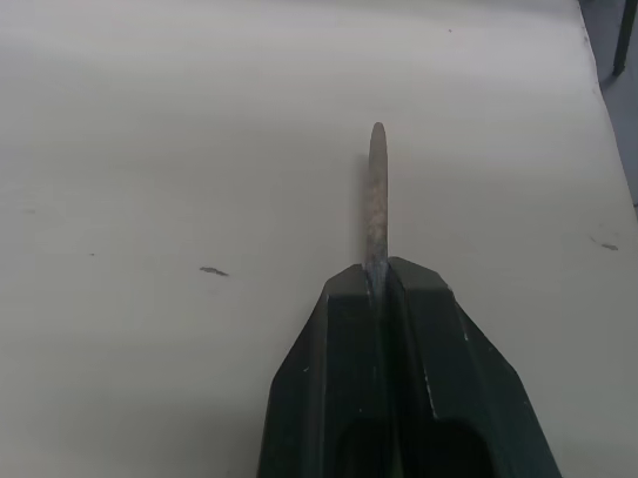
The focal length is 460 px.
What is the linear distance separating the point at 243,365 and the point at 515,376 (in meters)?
0.052

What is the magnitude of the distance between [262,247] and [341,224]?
0.020 m

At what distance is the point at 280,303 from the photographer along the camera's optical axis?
0.335 ft

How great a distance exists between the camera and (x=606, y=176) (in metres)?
0.132

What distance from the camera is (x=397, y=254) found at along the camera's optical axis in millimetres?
110

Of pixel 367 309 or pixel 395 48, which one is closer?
pixel 367 309

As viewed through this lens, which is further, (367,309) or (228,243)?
(228,243)

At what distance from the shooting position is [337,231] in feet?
0.370

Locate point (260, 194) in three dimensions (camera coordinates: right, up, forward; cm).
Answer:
(-1.5, 1.1, 11.9)

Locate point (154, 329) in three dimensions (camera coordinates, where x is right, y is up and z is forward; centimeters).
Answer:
(-3.4, -1.9, 9.8)

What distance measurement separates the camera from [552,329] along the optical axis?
4.05 inches

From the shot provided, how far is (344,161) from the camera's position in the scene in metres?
0.126

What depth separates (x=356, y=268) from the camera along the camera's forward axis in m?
0.093

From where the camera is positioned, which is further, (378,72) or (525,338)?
(378,72)

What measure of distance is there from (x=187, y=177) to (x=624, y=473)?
11.7 centimetres

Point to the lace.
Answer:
(375,206)

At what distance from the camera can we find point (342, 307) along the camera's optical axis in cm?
7.4
